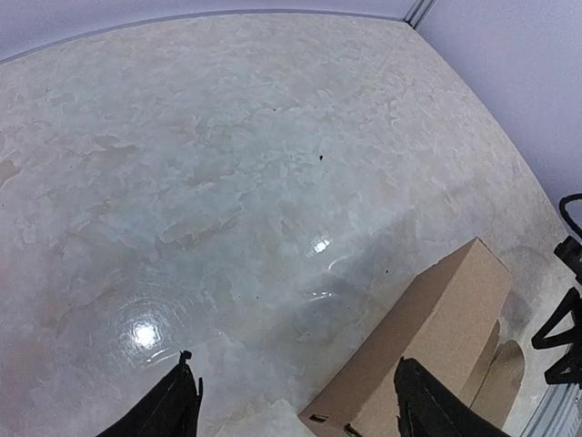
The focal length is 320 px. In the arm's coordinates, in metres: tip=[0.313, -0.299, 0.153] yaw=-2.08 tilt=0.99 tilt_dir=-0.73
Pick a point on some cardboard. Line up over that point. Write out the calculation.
Cardboard: at (439, 325)
Going straight down, the gripper lands at: (234, 378)
Error right in the picture ≈ 0.117 m
Error up in the picture ≈ 0.026 m
Picture right, in the arm's axes = (cos(yaw), sin(yaw)) = (cos(-2.08), sin(-2.08)) = (-0.487, -0.873)
Picture up, in the arm's axes = (-sin(yaw), cos(yaw)) = (0.873, -0.487)
Move = error right × picture right + error up × picture up = 0.117 × (-0.487, -0.873) + 0.026 × (0.873, -0.487) = (-0.034, -0.115) m
Target = tip + move = (0.313, -0.299) + (-0.034, -0.115) = (0.279, -0.414) m
Length of the move = √((-0.034)² + (-0.115)²) = 0.120 m
Already lined up (within 0.02 m)? 0.120 ≥ 0.02, so no
